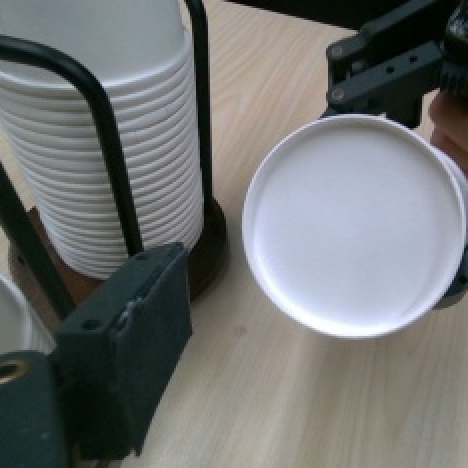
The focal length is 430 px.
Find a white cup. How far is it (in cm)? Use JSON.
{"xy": [357, 221], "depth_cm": 10.5}
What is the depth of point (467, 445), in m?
0.180
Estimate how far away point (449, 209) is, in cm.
9.9
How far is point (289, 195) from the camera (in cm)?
10.9
